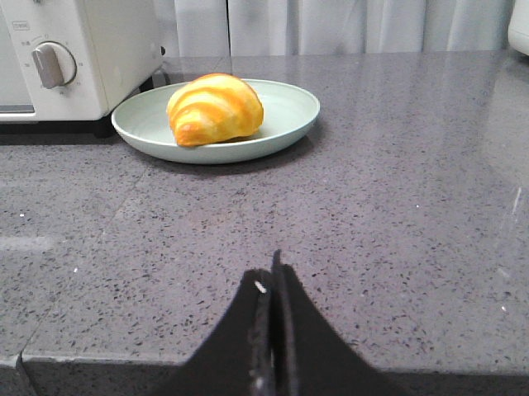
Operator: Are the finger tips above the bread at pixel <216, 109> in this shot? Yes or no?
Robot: no
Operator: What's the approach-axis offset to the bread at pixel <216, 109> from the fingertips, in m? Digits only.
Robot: 0.217
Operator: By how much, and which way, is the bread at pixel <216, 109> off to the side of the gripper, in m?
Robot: 0.040 to the left
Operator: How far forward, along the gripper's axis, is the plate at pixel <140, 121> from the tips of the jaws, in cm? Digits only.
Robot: 30.5
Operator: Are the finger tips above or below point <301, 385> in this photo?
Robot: above
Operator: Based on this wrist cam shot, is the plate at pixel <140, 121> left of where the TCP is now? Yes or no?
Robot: yes
